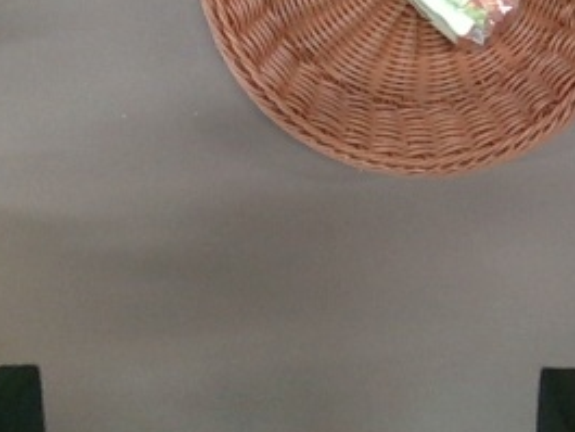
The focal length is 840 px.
Tell me which of pixel (16, 398) and pixel (233, 252) is more distant from the lens.
1. pixel (16, 398)
2. pixel (233, 252)
Answer: 2
distance camera pixel (521, 294)
1. 429mm
2. 1503mm
3. 651mm
4. 989mm
Answer: 3
Depth estimate for pixel (126, 120), please.
1. 623mm
2. 421mm
Answer: 1
I'm trying to figure out if pixel (502, 357) or pixel (528, 9) is closer to the camera. Which?
1. pixel (528, 9)
2. pixel (502, 357)
Answer: 1
How far back from the lens is pixel (400, 231)?
1. 640mm
2. 1328mm
Answer: 1
From pixel (502, 357), how far is pixel (521, 294)?
1. 26mm
2. 55mm
Answer: 2
How far does pixel (16, 398) sit from pixel (233, 252)?
1. 233mm
2. 509mm
3. 1113mm
Answer: 2
